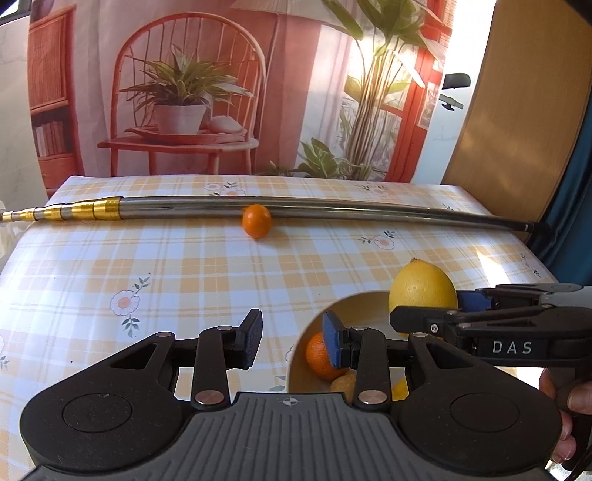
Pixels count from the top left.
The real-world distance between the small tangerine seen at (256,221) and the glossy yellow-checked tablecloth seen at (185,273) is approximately 4 in.
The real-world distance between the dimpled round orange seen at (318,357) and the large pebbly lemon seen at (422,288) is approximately 3 in.
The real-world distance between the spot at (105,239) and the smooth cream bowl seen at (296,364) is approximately 10 in.
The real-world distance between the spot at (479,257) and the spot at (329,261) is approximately 10 in.
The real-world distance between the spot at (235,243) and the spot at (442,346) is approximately 10 in.
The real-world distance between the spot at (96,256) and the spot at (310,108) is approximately 24 in.
